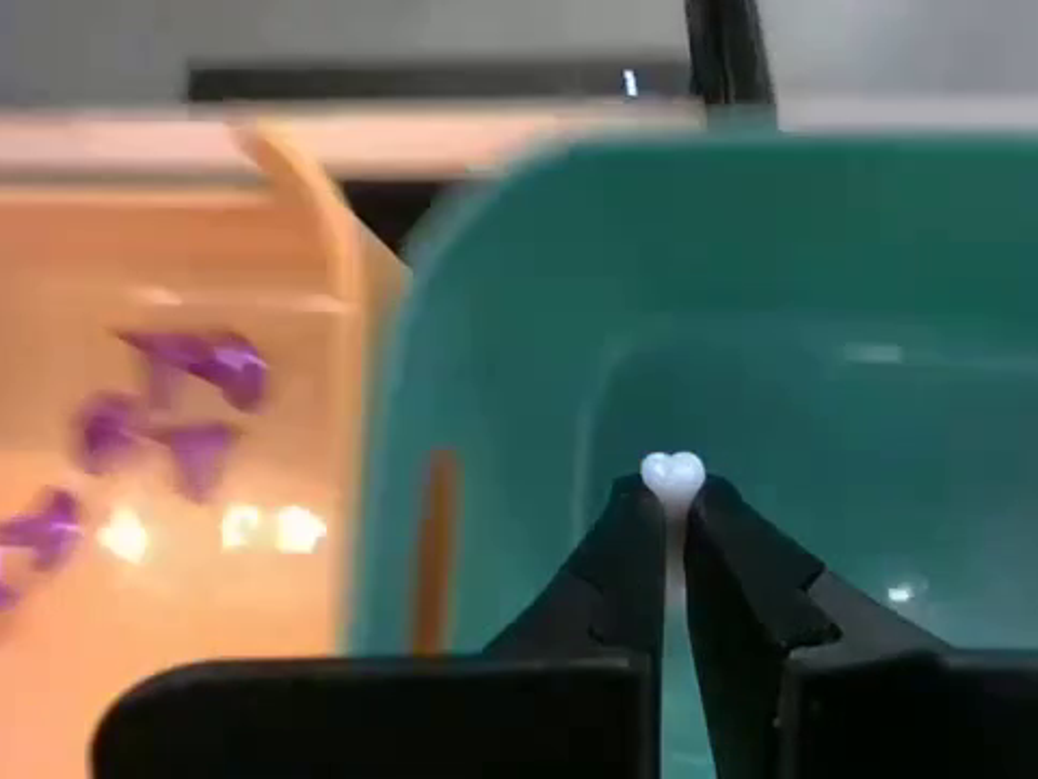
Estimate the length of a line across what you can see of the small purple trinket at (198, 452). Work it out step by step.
Real size ~ 2.2 cm
Opposite edges: (195, 426), (204, 501)
Size in pixels = sqrt((204 - 195)**2 + (501 - 426)**2) = 76 px
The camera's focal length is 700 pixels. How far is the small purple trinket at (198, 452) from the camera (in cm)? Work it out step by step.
Distance from the camera = focal length * real size / size in pixels = 700 * 2.2 / 76 = 20.3 cm
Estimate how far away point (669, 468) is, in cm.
10.3
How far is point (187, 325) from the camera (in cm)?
19.7
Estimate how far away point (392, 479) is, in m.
0.114
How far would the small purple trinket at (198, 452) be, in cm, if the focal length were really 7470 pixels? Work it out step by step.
Distance from the camera = focal length * real size / size in pixels = 7470 * 2.2 / 76 = 216.2 cm
